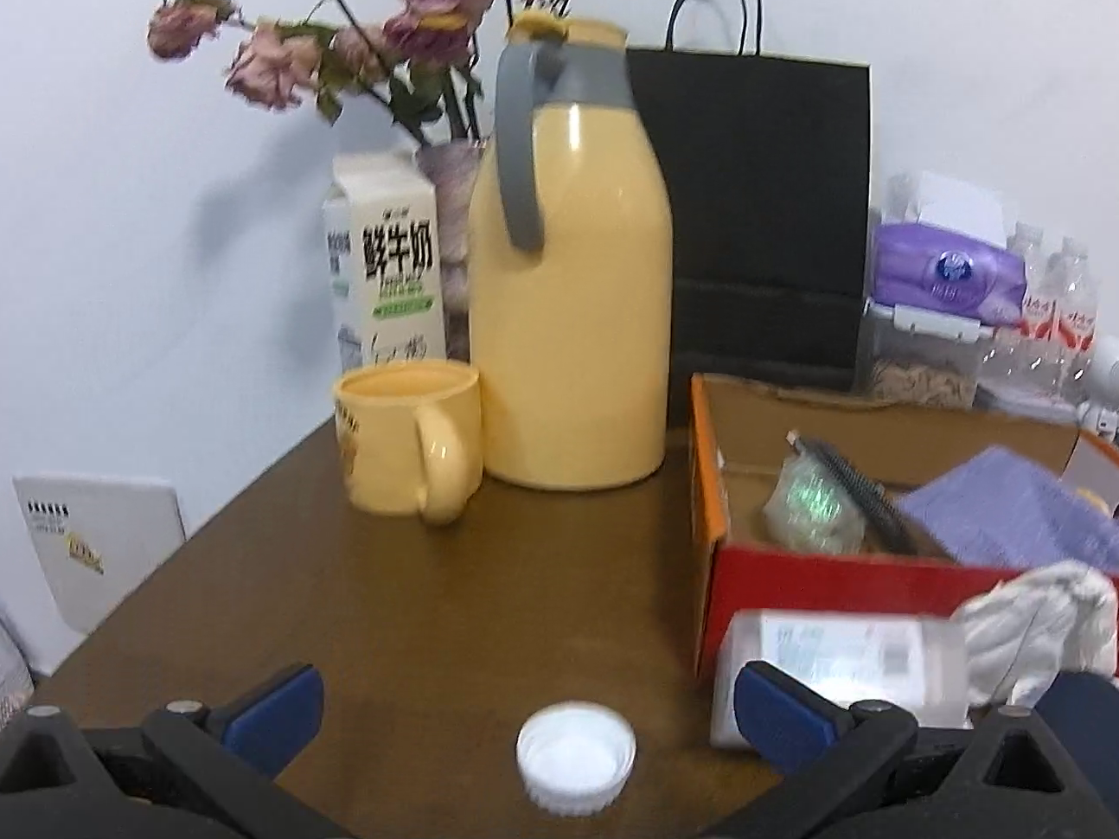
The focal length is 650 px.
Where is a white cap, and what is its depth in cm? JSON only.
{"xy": [576, 757], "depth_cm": 20.7}
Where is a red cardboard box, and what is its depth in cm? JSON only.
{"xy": [838, 571], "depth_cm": 21.4}
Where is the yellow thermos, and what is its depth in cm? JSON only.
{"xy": [570, 320], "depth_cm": 37.7}
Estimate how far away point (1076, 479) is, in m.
0.362
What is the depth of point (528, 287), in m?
0.371
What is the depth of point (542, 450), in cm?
41.5
